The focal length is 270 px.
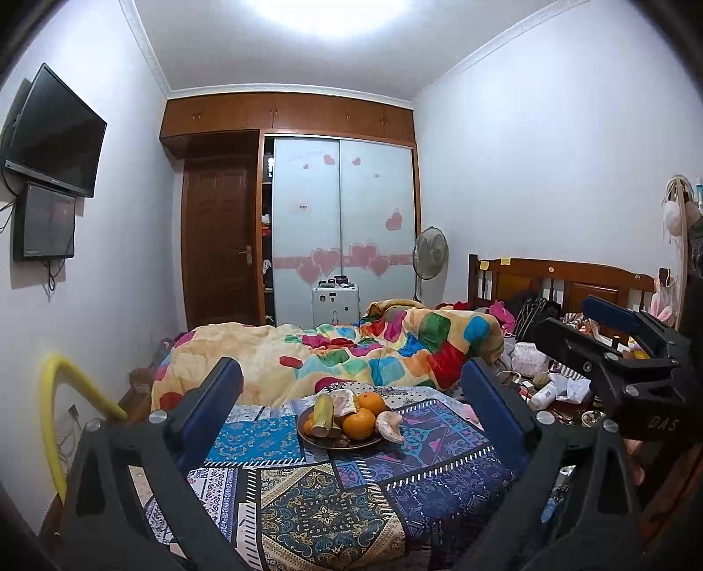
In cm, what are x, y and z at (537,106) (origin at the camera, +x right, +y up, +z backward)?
(114.0, 109.1, -109.4)

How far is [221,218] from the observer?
8.605 ft

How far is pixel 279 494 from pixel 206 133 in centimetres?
265.3

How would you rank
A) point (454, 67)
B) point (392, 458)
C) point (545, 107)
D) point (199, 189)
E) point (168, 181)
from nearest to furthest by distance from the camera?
point (392, 458)
point (545, 107)
point (454, 67)
point (168, 181)
point (199, 189)

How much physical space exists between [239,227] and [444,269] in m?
2.12

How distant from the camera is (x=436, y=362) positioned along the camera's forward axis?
2.910 ft

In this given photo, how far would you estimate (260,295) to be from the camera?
7.268ft

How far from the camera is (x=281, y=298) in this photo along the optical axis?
2320 millimetres

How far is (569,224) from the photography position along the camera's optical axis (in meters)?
1.09

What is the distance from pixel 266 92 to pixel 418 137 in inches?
63.46

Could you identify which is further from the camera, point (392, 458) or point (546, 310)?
point (546, 310)

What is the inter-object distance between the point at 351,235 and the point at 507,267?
4.580 ft

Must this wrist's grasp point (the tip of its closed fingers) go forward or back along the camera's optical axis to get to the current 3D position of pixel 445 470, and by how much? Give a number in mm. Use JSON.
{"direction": "forward", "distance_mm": 204}

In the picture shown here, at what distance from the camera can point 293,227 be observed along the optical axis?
2309 mm

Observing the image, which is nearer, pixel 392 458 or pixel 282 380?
pixel 392 458

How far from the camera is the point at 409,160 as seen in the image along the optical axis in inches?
100.45

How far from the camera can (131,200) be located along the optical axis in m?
1.45

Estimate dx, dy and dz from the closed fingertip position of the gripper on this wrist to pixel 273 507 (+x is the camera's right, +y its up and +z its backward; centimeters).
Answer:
(-11.0, -28.0, -13.8)

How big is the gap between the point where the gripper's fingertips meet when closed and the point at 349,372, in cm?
76.2

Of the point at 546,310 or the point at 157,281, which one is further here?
the point at 157,281

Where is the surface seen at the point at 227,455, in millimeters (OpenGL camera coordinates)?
(-227, -312, -378)

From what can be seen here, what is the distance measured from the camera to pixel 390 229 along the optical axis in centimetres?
255.0

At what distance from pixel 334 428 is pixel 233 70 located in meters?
2.66

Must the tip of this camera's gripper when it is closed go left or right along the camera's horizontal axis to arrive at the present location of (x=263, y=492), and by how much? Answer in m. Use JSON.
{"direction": "left", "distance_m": 0.133}

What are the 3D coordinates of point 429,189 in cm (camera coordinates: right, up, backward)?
(74.4, 90.9, -243.3)

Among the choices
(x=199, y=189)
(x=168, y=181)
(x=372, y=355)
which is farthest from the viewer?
(x=199, y=189)

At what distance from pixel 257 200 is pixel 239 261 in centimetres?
84.4
